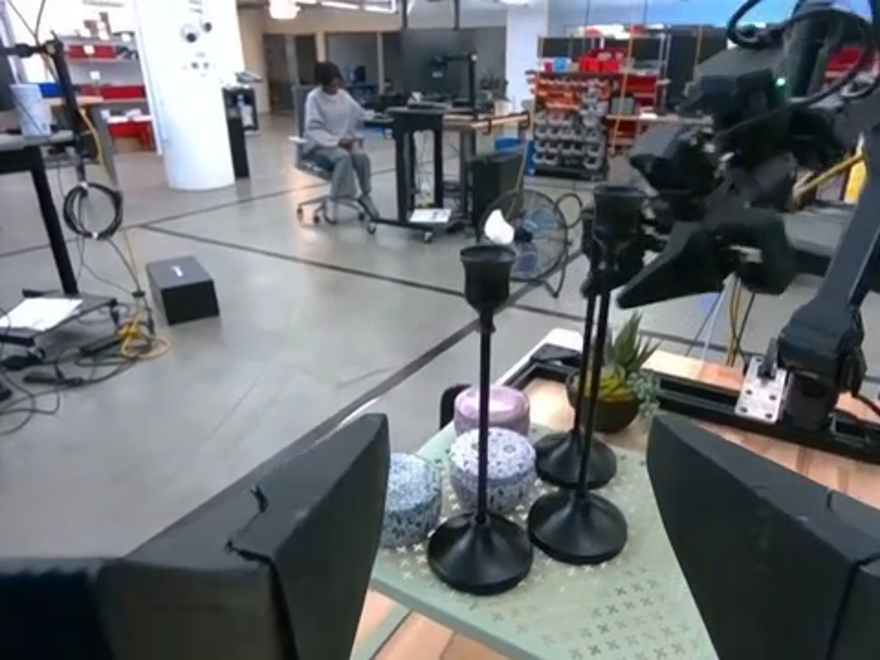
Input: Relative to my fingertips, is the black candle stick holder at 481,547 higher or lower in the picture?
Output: lower
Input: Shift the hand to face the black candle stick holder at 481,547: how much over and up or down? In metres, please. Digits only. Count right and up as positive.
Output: (-0.002, -0.203)
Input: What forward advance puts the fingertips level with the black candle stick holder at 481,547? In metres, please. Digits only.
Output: 0.217
